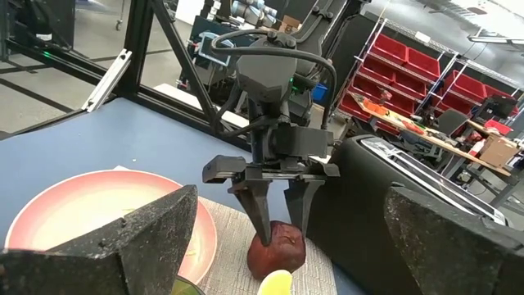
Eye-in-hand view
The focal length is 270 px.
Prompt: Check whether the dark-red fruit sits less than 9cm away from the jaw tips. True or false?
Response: False

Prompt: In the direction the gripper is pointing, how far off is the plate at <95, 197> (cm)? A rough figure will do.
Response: 17cm

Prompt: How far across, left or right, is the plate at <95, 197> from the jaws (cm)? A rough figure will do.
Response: Left by 21cm

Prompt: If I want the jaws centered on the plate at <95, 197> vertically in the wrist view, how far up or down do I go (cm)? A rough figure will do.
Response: Down by 11cm

